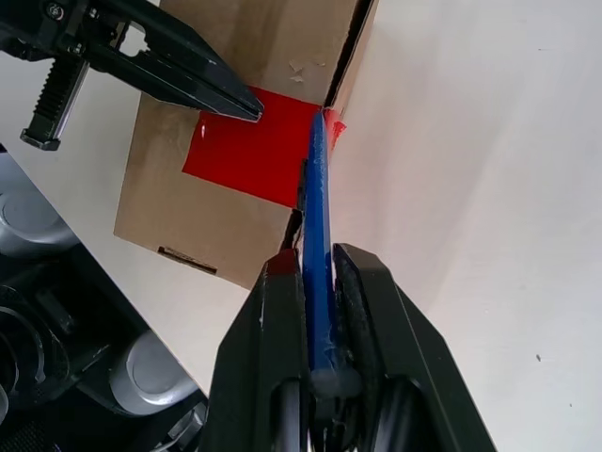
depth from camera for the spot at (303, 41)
6 in.

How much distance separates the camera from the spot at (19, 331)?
13 in or so.

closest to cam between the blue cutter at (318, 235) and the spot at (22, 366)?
That would be the blue cutter at (318, 235).

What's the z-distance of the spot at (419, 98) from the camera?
Roughly 9 in from the viewpoint.

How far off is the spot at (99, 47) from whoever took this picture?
6 in from the camera.

